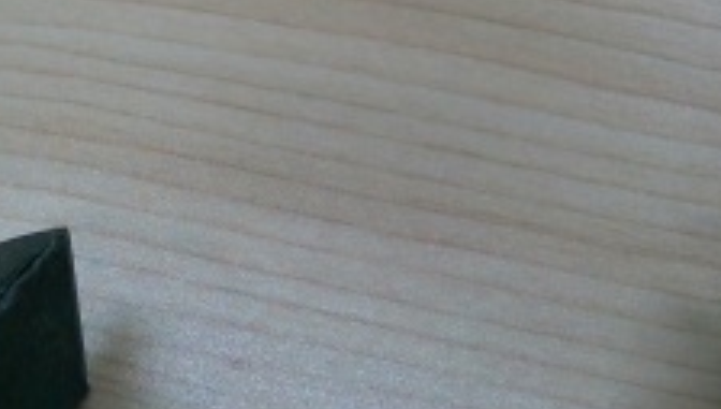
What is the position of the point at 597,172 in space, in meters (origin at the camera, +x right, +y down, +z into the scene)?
(0.037, -0.005, 0.111)

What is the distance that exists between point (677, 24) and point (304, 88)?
6.7 centimetres

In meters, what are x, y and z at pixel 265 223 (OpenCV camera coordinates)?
(-0.014, 0.003, 0.106)

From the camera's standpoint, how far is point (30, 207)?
10.6 centimetres

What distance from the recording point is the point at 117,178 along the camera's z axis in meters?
0.109

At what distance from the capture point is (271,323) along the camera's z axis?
0.322 ft

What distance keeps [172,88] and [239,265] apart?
0.035m

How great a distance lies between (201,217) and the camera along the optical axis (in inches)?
4.17

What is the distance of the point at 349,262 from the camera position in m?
0.103

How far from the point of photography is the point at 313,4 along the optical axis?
126mm

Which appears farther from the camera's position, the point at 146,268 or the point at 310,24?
the point at 310,24

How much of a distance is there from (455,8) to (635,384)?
0.071 m

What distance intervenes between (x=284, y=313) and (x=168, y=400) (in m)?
0.020

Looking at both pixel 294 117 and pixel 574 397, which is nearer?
pixel 574 397

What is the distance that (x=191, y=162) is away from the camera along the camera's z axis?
4.35 inches

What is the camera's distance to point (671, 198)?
0.109 meters

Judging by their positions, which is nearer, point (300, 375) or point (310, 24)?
point (300, 375)

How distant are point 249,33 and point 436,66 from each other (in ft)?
0.109

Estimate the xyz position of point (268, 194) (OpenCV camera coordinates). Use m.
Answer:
(-0.014, -0.001, 0.108)

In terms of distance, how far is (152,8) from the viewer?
4.95 inches

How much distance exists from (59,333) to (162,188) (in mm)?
34
